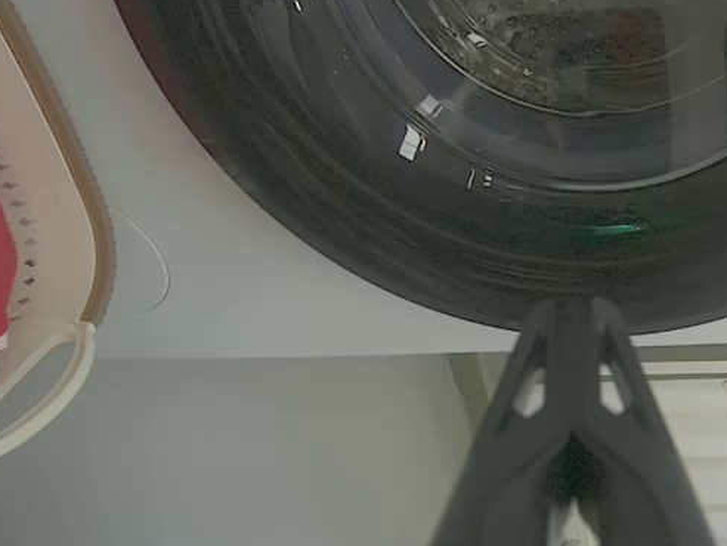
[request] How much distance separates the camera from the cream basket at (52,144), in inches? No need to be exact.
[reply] Maybe 19 inches.
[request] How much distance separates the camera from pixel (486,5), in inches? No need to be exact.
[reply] Maybe 17 inches.
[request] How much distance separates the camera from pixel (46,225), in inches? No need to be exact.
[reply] Maybe 20 inches.
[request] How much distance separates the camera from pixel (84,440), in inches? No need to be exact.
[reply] Maybe 27 inches.
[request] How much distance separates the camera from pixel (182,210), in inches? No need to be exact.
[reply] Maybe 21 inches.
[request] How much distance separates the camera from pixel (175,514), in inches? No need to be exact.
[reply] Maybe 31 inches.
